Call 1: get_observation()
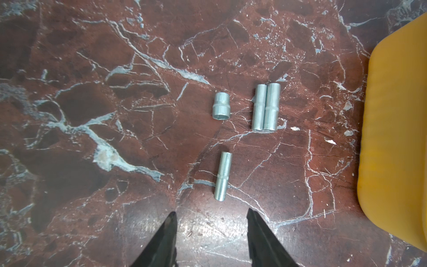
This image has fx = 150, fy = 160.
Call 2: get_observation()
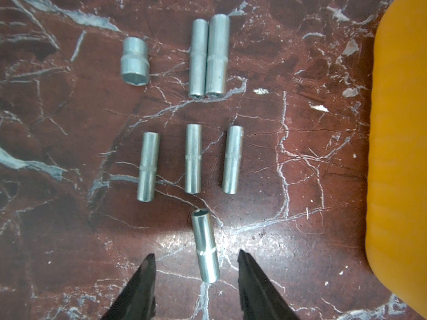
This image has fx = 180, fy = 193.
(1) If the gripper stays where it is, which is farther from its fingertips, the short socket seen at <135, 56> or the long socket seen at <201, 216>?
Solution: The short socket.
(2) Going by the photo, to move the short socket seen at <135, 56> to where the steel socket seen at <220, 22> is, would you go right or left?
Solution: Right.
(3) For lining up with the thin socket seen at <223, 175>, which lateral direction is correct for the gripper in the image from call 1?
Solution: Right.
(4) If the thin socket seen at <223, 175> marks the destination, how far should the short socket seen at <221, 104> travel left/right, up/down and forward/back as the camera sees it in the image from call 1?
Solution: Right by 0.2 cm, down by 6.6 cm, forward by 0.3 cm.
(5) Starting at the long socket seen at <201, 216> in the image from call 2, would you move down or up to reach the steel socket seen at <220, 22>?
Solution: Up.
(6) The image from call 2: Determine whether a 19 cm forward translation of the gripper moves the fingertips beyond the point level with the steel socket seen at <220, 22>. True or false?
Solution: True.
